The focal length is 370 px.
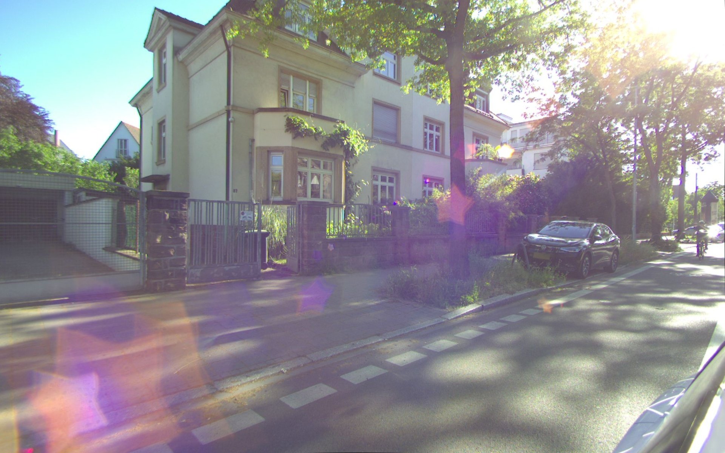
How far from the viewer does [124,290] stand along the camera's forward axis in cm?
686

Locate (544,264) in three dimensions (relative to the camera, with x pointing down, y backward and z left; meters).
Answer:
(1.05, -9.68, -4.81)

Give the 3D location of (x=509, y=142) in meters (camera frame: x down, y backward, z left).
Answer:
(-8.55, -42.02, -17.04)

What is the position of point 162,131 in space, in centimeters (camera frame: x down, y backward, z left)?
(-404, -1735, 903)

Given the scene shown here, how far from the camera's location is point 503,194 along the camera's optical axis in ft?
69.5

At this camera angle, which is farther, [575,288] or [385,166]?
[385,166]

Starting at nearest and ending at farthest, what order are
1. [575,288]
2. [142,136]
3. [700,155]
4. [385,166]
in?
[575,288]
[385,166]
[142,136]
[700,155]

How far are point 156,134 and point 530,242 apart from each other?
16.4 meters

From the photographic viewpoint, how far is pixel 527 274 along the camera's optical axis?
900 centimetres

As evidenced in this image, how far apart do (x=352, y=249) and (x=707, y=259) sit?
53.6 feet

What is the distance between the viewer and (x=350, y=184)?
16.9m

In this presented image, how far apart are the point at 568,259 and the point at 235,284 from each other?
29.1 feet

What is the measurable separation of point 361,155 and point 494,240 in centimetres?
686

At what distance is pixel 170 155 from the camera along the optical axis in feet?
52.0

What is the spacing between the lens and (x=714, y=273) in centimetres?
1148

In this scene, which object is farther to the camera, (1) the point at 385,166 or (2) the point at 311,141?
(1) the point at 385,166

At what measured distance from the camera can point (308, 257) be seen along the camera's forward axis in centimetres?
925

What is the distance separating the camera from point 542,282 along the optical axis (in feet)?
29.8

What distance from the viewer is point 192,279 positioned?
7500mm

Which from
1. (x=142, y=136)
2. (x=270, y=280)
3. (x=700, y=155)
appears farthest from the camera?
(x=700, y=155)

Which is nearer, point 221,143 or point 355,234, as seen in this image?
point 355,234

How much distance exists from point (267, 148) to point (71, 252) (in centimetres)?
761

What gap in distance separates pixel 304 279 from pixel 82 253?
9.34 m
